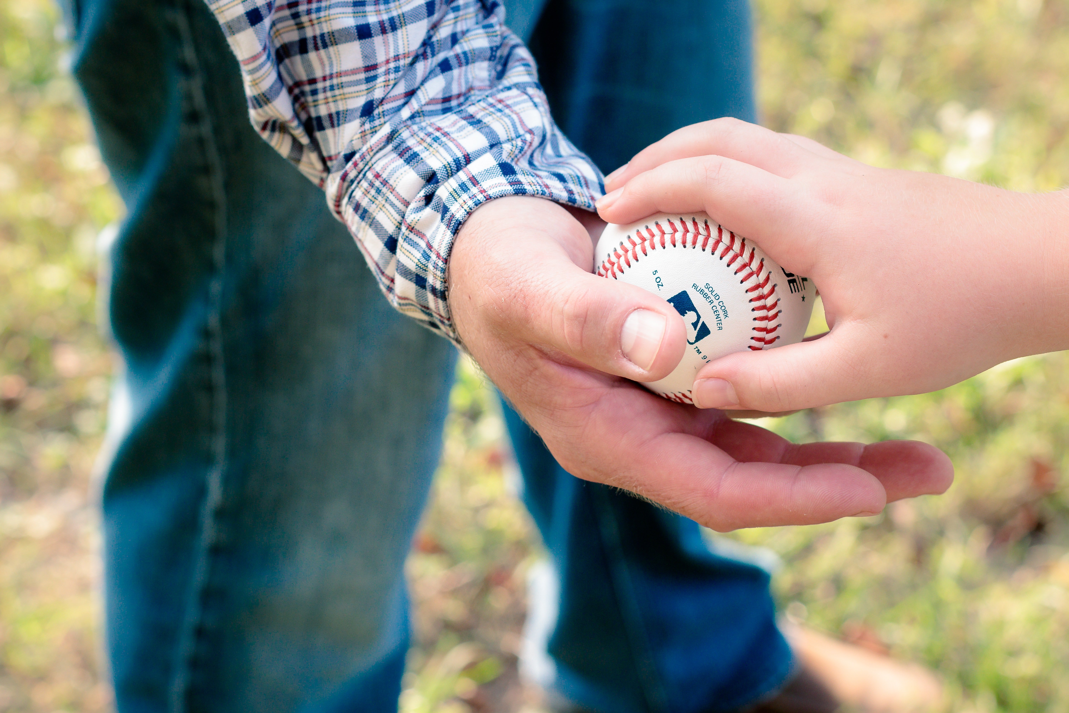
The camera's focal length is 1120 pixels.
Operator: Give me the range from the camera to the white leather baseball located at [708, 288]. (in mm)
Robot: 362 mm
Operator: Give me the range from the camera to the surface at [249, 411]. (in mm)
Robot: 446 mm
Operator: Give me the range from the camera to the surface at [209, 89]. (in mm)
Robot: 391 mm
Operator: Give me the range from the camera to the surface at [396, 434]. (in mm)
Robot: 467 mm
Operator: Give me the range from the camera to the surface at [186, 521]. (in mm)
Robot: 453 mm
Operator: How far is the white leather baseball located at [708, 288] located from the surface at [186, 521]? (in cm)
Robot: 23 cm
